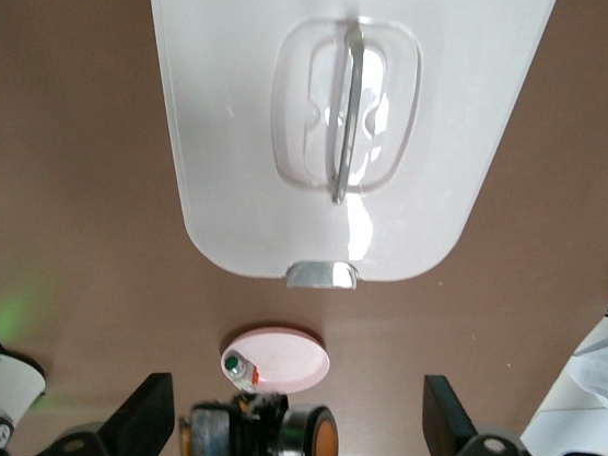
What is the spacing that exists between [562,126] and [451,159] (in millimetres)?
234

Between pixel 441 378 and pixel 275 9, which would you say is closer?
pixel 441 378

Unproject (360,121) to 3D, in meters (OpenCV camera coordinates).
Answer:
(0.039, -0.074, 0.295)

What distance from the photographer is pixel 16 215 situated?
0.526 metres

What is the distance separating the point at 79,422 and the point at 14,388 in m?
0.219

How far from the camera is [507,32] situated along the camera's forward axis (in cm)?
25.6

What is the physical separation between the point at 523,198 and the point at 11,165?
60.0 centimetres

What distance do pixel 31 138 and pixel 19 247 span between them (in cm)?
17.3

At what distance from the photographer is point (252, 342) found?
0.686 meters

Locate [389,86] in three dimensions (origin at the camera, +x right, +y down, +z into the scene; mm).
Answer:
(57, -93, 280)

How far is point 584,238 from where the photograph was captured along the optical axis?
22.29 inches

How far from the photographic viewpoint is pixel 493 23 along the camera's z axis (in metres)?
0.253

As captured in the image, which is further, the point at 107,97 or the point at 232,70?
the point at 107,97

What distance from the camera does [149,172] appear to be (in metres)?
0.489

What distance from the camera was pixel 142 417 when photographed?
12.7 centimetres

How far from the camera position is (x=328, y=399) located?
0.831m

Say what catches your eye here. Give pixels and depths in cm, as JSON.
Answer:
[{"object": "switch", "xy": [310, 451], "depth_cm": 19.8}]

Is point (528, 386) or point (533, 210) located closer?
point (533, 210)
